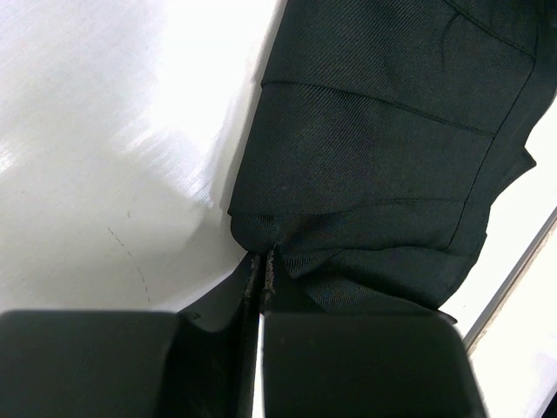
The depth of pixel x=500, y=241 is 12.2 inches.
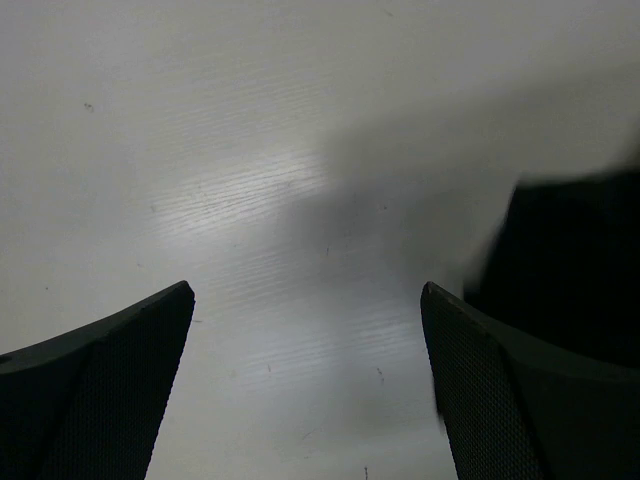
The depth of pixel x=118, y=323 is 4.0 inches.
